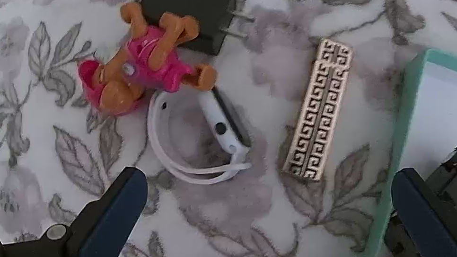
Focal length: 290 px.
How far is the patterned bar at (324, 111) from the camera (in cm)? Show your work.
Real span ≈ 2.0 cm
Endpoints: (302, 105), (337, 115)
Span in pixels = √((337 - 302)² + (115 - 105)²) = 36 px
Distance from the camera = focal length × real span / span in pixels = 290 × 2.0 / 36 = 16.1 cm
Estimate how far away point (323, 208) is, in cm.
15.1
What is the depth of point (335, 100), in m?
0.155
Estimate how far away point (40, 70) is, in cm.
17.1
